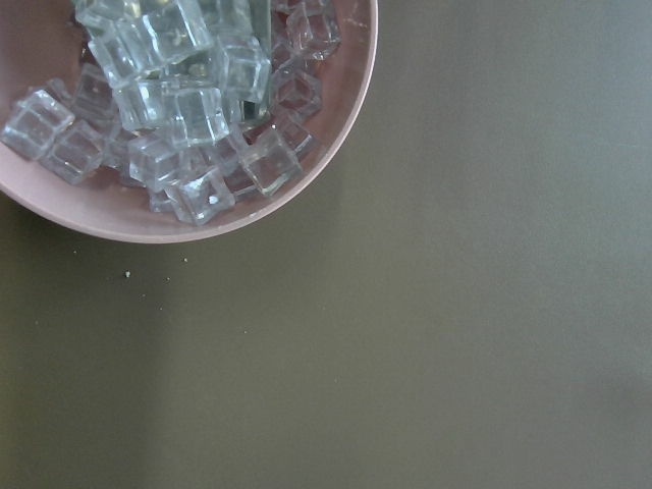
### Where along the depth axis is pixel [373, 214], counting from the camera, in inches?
~13 inches

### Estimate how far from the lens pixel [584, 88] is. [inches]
~13 inches

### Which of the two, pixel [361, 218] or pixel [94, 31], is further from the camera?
Pixel [361, 218]

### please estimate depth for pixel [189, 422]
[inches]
~13 inches

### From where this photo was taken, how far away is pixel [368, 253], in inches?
~13 inches

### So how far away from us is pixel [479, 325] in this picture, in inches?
~13 inches

